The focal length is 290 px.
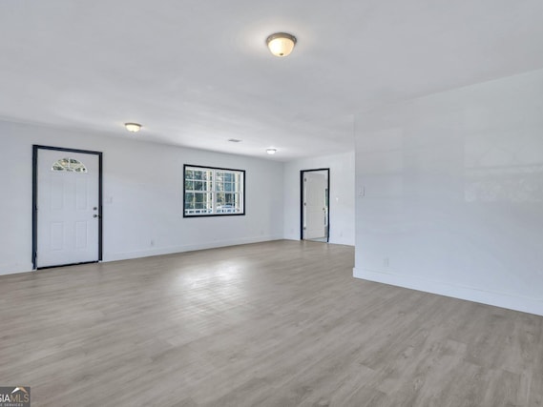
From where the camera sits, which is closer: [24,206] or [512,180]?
[512,180]

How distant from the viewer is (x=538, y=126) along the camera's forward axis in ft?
9.73

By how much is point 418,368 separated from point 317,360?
70 centimetres

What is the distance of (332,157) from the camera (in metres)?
8.03

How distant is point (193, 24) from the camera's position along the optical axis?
7.10 feet

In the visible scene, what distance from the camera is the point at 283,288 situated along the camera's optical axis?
390cm

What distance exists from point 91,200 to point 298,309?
4.59 metres

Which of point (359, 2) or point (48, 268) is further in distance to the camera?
point (48, 268)

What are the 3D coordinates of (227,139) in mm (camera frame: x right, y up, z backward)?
(-903, 1321, -5973)

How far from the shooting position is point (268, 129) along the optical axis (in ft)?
16.9

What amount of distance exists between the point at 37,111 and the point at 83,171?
1466 millimetres

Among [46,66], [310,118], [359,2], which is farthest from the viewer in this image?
[310,118]

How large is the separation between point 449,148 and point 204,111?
10.7 ft

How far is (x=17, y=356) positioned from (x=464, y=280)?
14.4 feet

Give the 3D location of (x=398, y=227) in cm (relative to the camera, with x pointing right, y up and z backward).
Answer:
(174, -33, -393)

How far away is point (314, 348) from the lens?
2287 mm

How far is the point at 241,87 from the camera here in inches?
131

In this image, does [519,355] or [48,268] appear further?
[48,268]

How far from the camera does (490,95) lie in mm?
3230

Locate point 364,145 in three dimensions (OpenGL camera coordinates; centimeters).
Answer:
(138, 86, -426)

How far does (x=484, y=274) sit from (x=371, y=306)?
136cm

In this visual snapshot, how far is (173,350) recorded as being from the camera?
2.28m

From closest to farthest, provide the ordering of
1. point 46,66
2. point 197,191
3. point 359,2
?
point 359,2 → point 46,66 → point 197,191
